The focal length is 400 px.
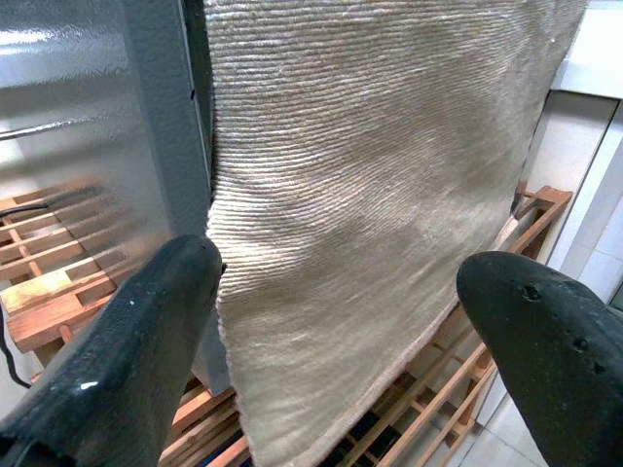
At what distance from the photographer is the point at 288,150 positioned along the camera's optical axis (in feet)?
0.402

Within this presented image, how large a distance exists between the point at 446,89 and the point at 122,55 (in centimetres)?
12.9

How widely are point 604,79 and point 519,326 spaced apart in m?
0.472

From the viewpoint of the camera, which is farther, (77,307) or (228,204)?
(77,307)

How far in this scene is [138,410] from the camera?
0.202 ft

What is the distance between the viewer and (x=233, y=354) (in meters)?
0.160

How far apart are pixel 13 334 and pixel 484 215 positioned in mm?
371

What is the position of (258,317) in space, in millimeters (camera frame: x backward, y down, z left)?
(-155, 36, 21)

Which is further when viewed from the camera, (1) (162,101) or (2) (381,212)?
(2) (381,212)

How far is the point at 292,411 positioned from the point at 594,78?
1.525ft

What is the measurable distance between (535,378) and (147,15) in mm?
145

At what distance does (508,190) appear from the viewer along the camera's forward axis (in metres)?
0.343

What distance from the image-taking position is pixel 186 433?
267 millimetres

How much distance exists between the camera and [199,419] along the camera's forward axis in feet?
0.890

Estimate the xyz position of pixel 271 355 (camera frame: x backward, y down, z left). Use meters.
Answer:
(-0.176, 0.058, 0.018)

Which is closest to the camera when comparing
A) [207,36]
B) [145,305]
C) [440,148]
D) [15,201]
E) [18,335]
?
[145,305]

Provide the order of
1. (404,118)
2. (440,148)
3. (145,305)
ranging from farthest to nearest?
(440,148)
(404,118)
(145,305)

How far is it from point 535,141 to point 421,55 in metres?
0.431

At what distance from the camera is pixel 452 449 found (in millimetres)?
776

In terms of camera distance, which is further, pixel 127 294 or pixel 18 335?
pixel 18 335

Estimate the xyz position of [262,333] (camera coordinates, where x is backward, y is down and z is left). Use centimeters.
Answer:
(-16.3, 4.4, 2.0)

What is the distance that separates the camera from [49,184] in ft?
1.375

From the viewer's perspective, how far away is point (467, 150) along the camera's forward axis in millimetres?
223
